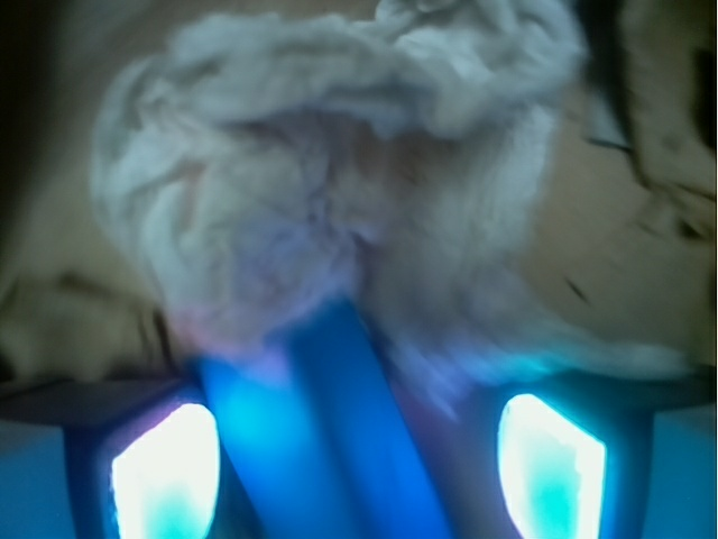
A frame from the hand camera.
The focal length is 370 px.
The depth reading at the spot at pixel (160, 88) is 2.7 inches.
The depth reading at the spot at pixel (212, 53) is 2.6 inches.
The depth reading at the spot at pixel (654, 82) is 2.5 inches.
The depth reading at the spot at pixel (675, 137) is 2.6 inches.
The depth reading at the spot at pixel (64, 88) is 2.5 inches.
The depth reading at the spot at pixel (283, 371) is 2.8 inches.
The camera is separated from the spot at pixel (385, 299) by 2.8 inches.
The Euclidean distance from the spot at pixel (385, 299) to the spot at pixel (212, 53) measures 2.2 inches.
